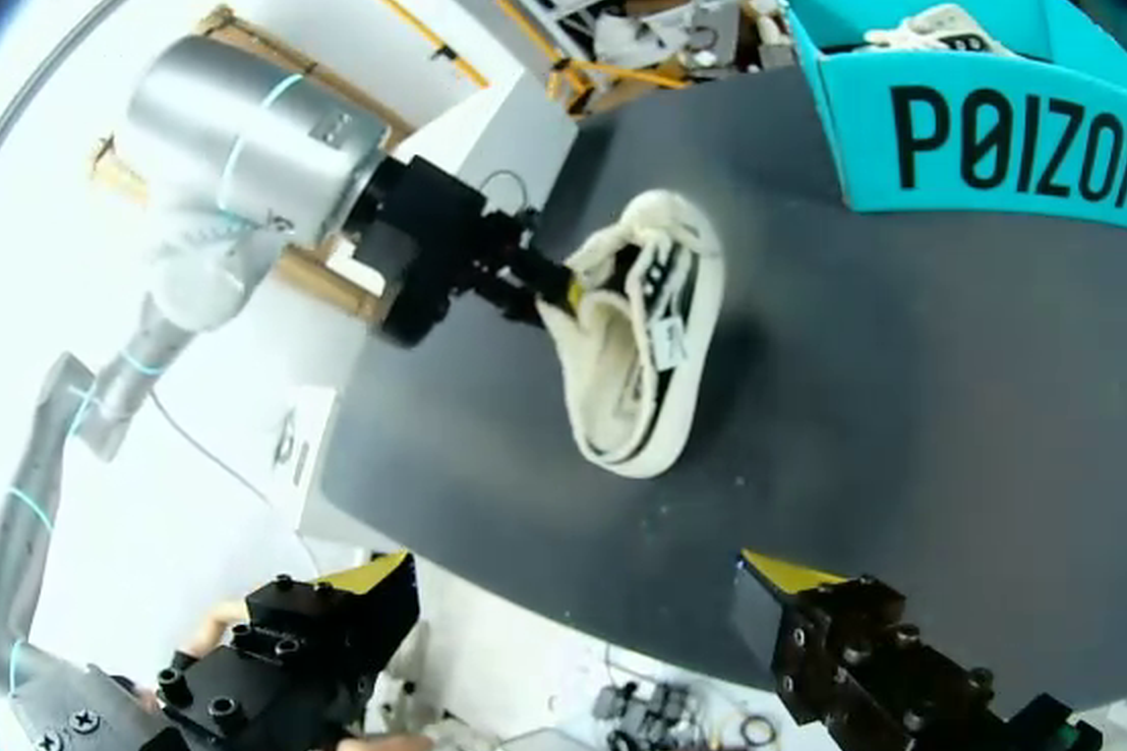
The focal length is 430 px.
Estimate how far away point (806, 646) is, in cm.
6.1
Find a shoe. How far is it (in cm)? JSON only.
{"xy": [656, 267], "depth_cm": 28.6}
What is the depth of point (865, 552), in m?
0.218
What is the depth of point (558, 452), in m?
0.388
